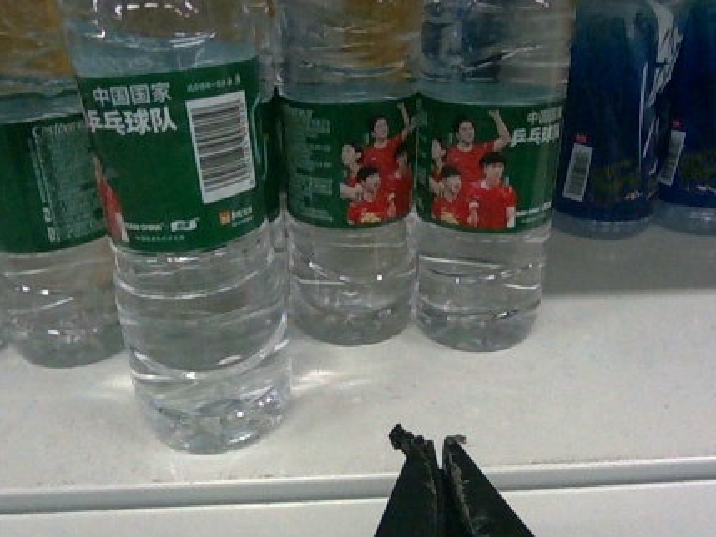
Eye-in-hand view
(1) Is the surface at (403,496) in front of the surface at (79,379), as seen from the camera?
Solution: yes
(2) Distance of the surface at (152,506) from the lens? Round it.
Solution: 24 cm
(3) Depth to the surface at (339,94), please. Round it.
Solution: 27 cm
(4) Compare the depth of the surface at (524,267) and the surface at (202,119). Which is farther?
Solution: the surface at (524,267)
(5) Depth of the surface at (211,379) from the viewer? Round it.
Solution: 24 cm
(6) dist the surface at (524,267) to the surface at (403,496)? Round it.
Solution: 23 cm
